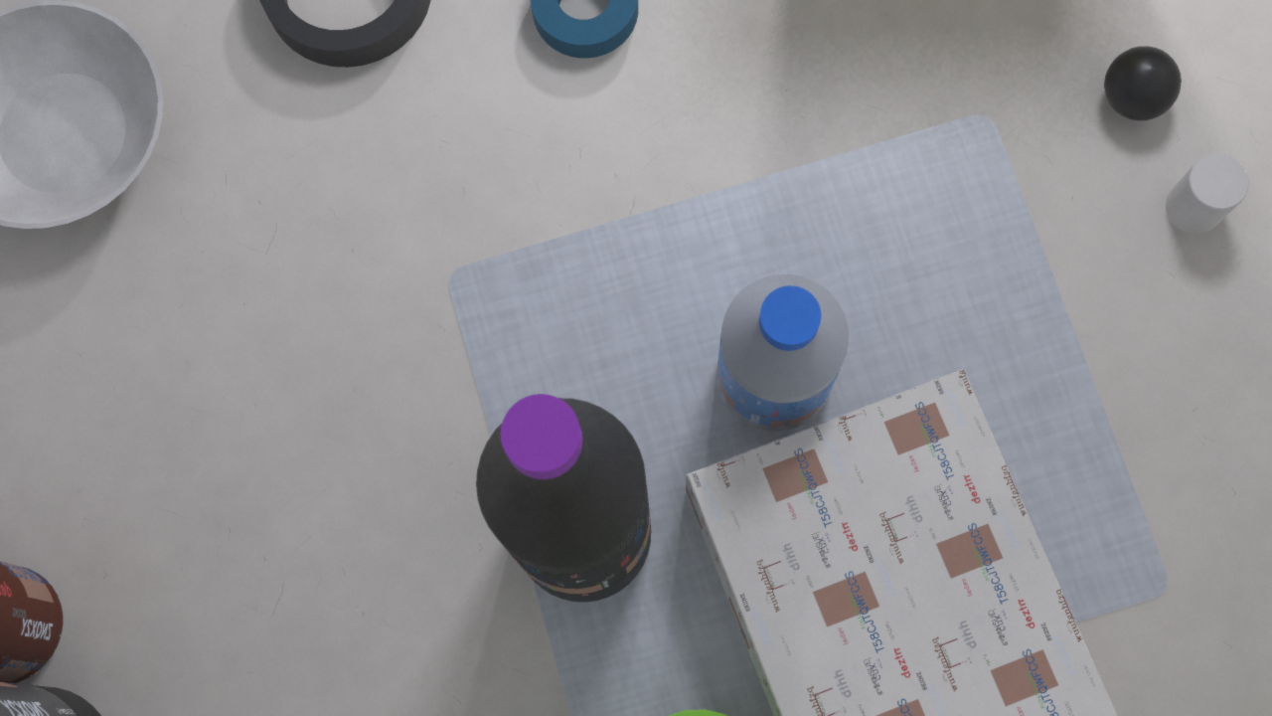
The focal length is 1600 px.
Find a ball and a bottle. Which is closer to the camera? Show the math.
Ball: pixel (1142, 83), depth: about 91.0 cm
Bottle: pixel (780, 351), depth: about 80.0 cm
Depths: 80.0 < 91.0
Answer: bottle
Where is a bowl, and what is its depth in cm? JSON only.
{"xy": [71, 111], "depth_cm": 95.9}
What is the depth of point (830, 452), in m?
0.847
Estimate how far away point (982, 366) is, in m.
0.914
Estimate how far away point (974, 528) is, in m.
0.836
